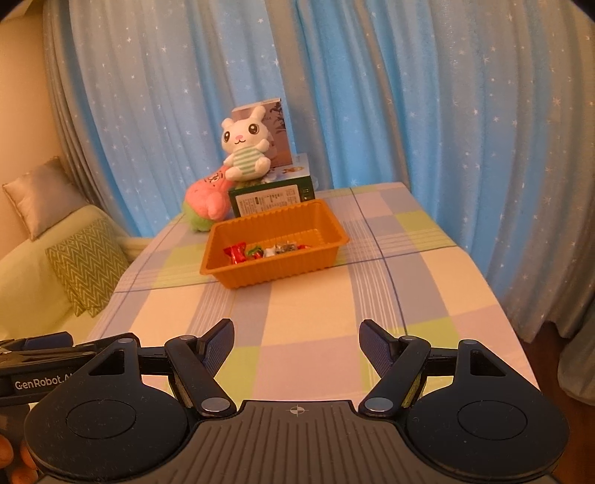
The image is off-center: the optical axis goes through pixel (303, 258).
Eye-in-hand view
Query: With axes x right, y down, z forward, give the vector in cm that goes from the camera to the red candy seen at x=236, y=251.
Result: (-13.0, -1.4, 59.0)
